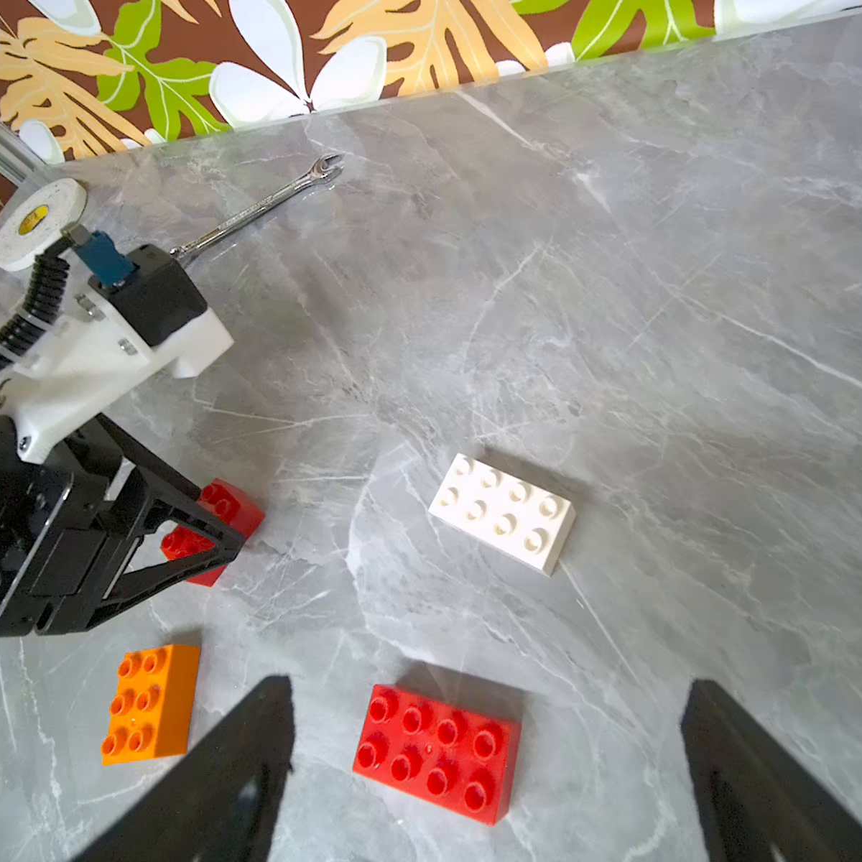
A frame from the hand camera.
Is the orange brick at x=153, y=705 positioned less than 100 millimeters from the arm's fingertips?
no
